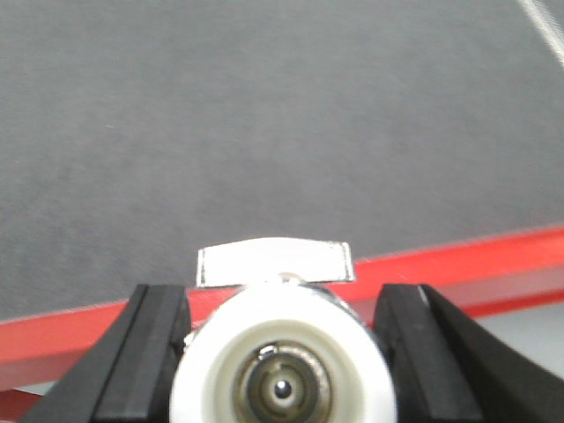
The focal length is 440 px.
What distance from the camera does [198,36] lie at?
2.001 feet

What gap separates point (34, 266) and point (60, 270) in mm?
47

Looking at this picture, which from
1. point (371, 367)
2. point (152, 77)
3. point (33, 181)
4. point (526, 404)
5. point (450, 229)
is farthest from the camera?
point (152, 77)

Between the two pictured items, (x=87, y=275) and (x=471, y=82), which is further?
(x=471, y=82)

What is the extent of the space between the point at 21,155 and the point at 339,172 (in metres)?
0.344

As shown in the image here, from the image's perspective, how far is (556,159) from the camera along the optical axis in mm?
435

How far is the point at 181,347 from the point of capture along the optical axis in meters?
0.095

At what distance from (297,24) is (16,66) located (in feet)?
1.209

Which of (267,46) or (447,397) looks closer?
(447,397)

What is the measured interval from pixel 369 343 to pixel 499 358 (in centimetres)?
2.3

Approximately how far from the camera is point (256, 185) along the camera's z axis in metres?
0.439

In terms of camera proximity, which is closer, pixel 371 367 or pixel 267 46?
pixel 371 367

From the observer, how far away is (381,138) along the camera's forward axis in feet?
1.539

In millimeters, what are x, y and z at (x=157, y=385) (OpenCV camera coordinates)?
(-22, 33, 77)

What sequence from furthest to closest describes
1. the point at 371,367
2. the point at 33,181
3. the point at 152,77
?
the point at 152,77 > the point at 33,181 > the point at 371,367

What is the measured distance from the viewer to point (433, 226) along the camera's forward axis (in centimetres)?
38.3

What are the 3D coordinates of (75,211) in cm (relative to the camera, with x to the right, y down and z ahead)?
(-21.8, 1.5, 46.4)

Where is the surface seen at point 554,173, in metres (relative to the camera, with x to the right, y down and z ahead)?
(0.265, -0.023, 0.426)

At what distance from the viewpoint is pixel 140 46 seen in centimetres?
59.4

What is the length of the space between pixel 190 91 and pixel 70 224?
0.695ft

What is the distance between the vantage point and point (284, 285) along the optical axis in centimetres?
9.4

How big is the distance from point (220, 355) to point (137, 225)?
0.353 metres

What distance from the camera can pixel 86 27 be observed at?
2.006ft
